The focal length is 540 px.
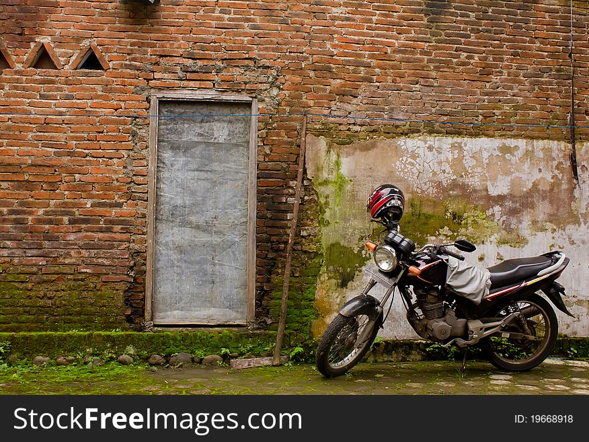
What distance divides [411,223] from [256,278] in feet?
5.53

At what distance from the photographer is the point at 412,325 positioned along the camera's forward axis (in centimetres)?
470

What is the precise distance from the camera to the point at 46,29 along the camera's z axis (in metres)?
5.31

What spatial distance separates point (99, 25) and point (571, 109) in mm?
5021

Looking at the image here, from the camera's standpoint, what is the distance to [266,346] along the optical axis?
5.31m

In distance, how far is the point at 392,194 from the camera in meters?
4.58

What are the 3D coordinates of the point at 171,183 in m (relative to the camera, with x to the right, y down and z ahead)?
(-1.26, -0.38, 5.46)

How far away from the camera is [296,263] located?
17.8 feet

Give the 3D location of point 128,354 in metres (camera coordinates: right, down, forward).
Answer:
(-1.58, 1.27, 5.13)

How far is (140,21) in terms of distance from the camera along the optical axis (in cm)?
538

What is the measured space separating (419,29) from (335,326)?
3294 mm

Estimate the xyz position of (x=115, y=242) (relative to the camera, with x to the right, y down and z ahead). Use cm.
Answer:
(-176, 21, 529)

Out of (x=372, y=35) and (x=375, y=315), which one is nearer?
(x=375, y=315)

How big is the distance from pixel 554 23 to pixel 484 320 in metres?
3.43

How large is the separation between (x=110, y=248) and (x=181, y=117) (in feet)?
4.91

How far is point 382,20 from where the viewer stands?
5612 mm

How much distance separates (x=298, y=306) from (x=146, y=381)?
5.32 ft

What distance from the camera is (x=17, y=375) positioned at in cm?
471
